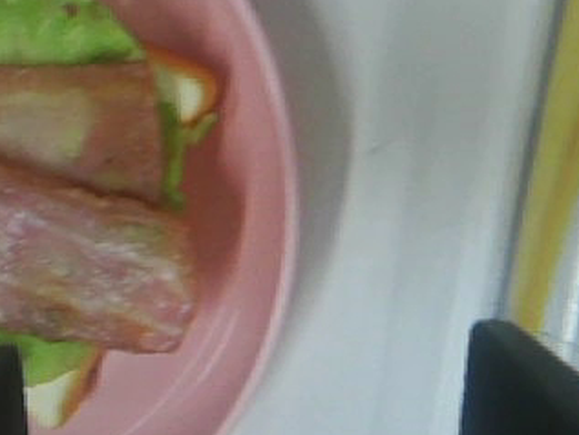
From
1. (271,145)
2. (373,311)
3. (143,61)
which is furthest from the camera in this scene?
(373,311)

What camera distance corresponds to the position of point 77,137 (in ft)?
0.75

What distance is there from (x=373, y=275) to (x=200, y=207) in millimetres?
54

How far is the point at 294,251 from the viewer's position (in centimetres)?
23.4

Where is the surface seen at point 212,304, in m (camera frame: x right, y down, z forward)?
(-0.022, 0.025, 0.259)

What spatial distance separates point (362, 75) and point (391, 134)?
0.72 inches

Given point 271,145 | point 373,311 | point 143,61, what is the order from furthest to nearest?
point 373,311
point 271,145
point 143,61

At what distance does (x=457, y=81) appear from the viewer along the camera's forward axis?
25.2 cm

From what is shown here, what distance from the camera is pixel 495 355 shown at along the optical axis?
109 millimetres

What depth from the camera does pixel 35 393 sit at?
25.6cm

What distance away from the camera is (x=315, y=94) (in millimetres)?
257

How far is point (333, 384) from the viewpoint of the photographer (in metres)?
0.27

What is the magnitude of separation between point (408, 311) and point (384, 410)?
0.03 m

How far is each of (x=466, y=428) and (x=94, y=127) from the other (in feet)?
0.45

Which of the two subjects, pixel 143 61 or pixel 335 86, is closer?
pixel 143 61

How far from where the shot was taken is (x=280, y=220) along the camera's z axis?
24.0 centimetres

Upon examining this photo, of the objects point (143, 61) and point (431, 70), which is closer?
point (143, 61)

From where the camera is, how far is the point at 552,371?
10.6 cm

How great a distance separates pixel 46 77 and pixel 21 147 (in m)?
0.02

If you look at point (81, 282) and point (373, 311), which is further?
point (373, 311)

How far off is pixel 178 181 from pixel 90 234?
26 mm

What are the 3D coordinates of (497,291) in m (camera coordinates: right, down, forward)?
(0.058, 0.020, 0.263)

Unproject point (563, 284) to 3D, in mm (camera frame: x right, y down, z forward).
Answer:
(75, 18, 261)
